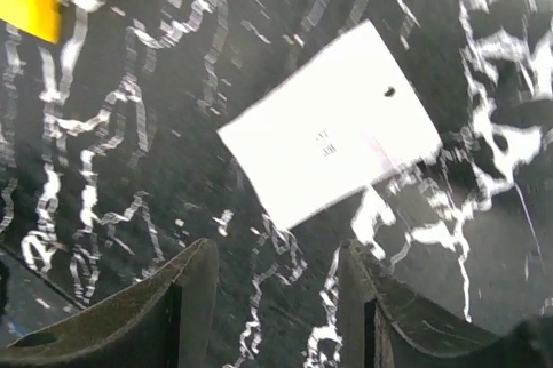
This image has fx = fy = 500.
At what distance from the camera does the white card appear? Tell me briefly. 22.7 cm.
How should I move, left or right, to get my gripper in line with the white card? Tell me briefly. Hmm, right.
